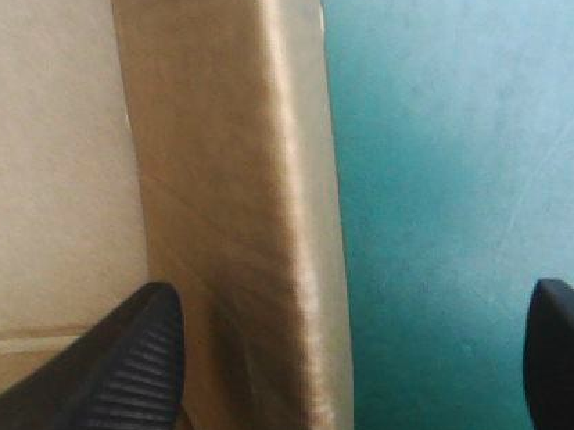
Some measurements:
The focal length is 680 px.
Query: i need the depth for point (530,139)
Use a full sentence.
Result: The camera is separated from point (530,139) by 0.185 m.
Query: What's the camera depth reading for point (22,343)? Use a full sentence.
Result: The distance from the camera to point (22,343) is 0.188 m.
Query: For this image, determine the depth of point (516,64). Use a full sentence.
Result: Seen from the camera, point (516,64) lies at a depth of 0.179 m.
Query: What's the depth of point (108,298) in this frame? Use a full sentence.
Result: In this image, the depth of point (108,298) is roughly 0.186 m.
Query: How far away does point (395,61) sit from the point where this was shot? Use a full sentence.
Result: The estimated depth of point (395,61) from the camera is 0.181 m.
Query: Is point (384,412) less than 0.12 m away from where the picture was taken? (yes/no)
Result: no
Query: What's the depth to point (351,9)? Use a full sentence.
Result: From the lens, point (351,9) is about 0.178 m away.
